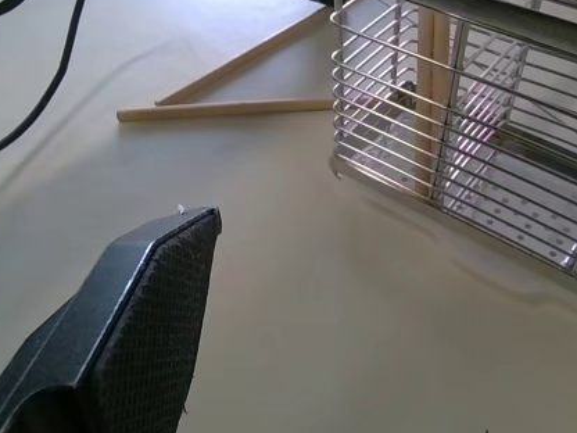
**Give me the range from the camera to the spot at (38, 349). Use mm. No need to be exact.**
around 64 millimetres

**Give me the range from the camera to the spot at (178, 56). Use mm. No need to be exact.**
around 419 millimetres

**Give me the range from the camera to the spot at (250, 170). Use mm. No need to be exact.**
around 336 millimetres

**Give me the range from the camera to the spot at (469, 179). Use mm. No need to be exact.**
around 316 millimetres

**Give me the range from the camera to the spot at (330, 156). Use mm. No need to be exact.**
around 335 millimetres

